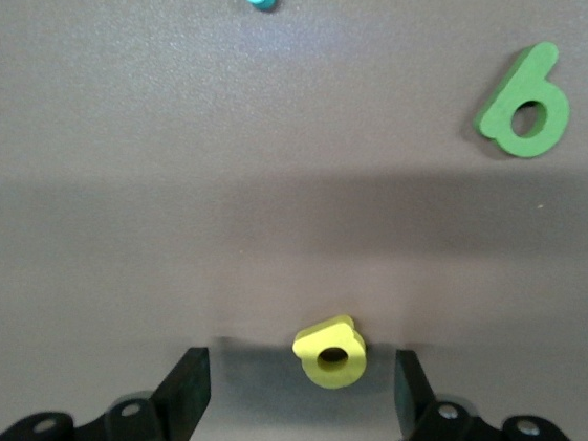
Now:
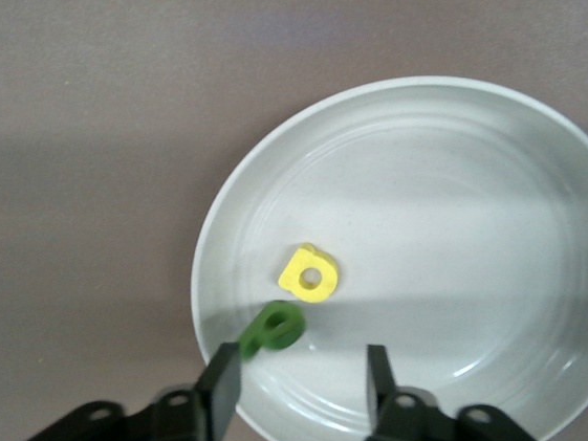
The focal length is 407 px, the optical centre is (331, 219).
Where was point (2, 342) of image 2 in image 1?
[494, 171]
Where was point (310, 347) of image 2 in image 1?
out of view
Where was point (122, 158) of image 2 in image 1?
out of view
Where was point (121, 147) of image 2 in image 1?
out of view
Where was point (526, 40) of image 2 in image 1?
out of view
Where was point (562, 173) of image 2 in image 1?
out of view
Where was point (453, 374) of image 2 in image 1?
out of view
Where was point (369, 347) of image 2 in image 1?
on the gripper
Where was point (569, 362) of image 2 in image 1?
out of view
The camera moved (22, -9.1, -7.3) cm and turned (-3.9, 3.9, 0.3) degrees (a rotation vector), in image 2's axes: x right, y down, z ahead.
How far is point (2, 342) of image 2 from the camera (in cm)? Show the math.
Same point in image 1: (494, 171)
Lens distortion: small
Corrected for the turn = (494, 171) rotated by (3.9, -3.9, -0.3) degrees = (464, 143)
Shift in x = 464 - 2 = 462 px
Pixels from centre = 464 - 331 = 133 px
Depth = (focal length × move right - pixels from centre × move ahead) / shift = (407 × 22 - 133 × (-7.3)) / 462 = (8954 - (-970.9)) / 462 = 9924.9 / 462 = 21.5 cm
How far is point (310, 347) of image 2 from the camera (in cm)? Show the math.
Same point in image 1: out of view, so can't triangulate
Depth ≈ 20.7 cm
